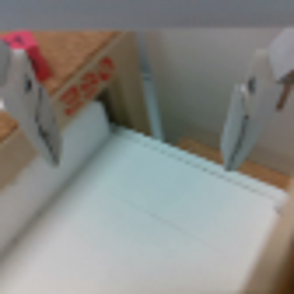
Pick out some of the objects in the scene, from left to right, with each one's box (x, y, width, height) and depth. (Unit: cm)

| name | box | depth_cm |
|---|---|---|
| brown wooden box | [0, 32, 150, 157] | 37.2 |
| pink block | [4, 32, 48, 48] | 33.8 |

